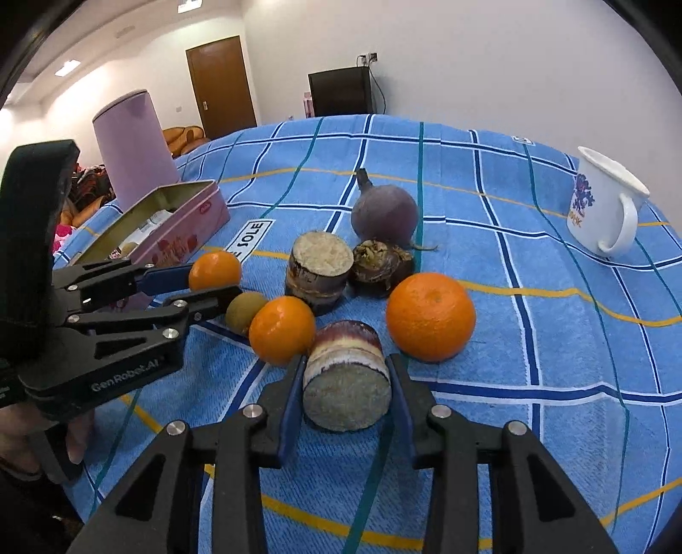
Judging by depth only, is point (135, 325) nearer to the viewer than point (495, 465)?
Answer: no
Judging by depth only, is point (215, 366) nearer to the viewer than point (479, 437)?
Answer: no
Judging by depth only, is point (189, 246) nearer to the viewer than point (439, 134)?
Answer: yes
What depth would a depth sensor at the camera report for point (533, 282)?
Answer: approx. 15.7 cm
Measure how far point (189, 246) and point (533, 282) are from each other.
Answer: approx. 30.1 cm
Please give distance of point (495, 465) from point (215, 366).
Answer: approx. 15.1 cm
